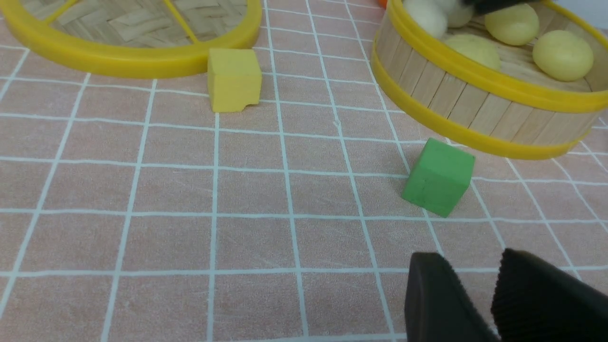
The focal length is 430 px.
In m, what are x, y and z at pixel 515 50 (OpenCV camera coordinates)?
(0.227, -0.138, 0.471)

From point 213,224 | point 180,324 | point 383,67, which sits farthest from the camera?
point 383,67

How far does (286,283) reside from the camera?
25.6 cm

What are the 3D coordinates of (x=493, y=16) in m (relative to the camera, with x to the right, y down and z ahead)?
(0.201, -0.172, 0.464)

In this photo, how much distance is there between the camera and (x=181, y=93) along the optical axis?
0.355 metres

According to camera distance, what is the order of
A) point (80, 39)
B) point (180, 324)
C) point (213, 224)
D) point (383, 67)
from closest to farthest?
point (180, 324), point (213, 224), point (80, 39), point (383, 67)

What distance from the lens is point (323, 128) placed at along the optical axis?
36.7 cm

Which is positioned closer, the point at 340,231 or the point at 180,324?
the point at 180,324

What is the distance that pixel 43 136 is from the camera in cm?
28.7

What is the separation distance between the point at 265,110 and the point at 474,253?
0.658 ft

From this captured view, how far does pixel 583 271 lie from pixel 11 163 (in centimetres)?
39.9

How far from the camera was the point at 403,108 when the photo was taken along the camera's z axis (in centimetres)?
40.5

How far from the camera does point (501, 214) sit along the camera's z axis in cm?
34.2

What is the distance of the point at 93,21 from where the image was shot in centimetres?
36.2

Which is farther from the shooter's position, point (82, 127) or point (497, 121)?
point (497, 121)

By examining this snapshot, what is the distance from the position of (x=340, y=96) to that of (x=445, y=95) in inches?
3.72

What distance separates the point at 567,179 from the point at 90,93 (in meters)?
0.411

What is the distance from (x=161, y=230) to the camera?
260 mm

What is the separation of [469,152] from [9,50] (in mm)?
389

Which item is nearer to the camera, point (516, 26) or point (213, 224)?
point (213, 224)

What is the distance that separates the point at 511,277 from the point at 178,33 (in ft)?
1.151

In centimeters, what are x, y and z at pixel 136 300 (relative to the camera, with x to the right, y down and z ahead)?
(-9.0, 6.5, 22.6)

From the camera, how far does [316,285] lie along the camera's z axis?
0.855 ft
